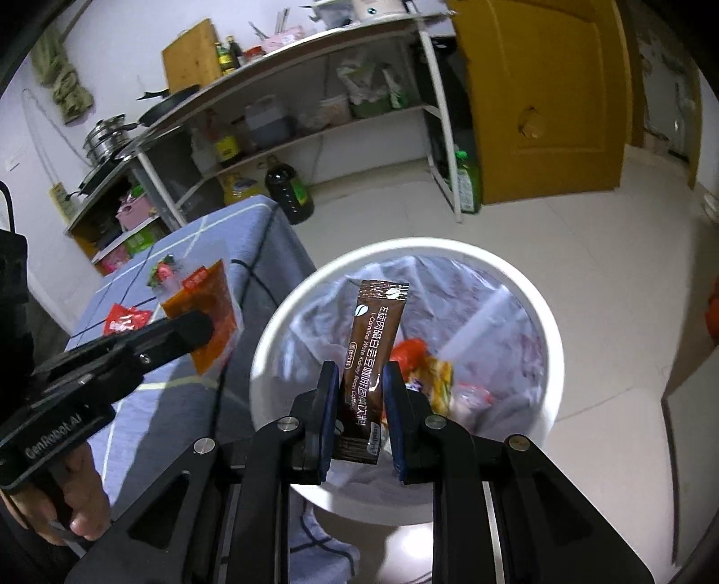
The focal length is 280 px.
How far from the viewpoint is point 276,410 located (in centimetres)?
20.1

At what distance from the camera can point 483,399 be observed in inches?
9.69

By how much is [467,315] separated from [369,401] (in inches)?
6.85

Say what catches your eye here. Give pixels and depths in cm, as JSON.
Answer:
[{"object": "brown coffee stick", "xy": [373, 351], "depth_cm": 12.9}, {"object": "white bin", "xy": [546, 315], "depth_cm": 17.0}]

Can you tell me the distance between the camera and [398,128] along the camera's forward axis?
41.65 inches

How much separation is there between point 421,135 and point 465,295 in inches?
44.74

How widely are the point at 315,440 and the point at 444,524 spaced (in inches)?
1.73

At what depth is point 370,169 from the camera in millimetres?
1222

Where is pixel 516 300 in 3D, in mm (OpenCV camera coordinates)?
(130, -2, 202)

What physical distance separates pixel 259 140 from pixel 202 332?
43.84 inches

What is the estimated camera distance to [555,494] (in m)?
0.043

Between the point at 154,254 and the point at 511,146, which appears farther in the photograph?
the point at 511,146

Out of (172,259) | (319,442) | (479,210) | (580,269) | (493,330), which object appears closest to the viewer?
(319,442)

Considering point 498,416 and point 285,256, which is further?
point 285,256

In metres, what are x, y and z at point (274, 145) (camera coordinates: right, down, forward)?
(-0.337, -0.631, 0.953)

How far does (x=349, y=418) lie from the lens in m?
0.113

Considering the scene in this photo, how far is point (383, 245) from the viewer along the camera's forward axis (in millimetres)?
274

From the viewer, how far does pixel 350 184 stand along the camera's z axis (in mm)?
1267
